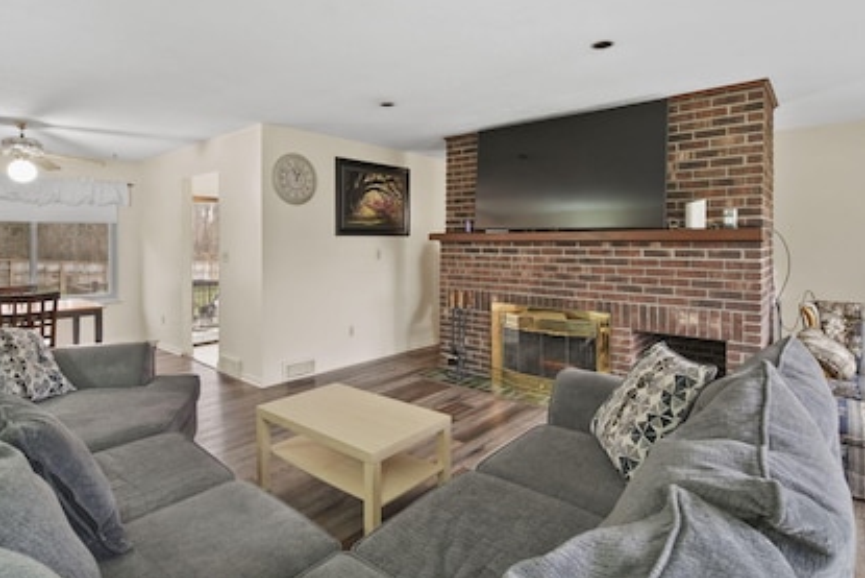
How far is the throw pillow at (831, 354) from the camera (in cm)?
263.9
